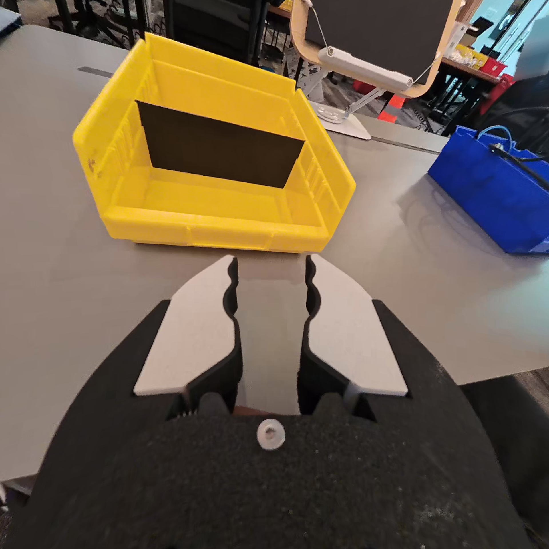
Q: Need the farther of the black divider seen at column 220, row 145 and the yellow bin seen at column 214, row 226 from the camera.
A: the black divider
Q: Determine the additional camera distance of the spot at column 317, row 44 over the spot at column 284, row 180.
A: approx. 8.2cm
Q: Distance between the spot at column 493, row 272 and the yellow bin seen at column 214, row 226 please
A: approx. 45.3cm
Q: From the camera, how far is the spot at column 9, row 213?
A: approx. 21.5cm
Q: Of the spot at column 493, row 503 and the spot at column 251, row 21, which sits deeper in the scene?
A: the spot at column 251, row 21
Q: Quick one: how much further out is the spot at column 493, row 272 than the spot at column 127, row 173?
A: approx. 16.5cm
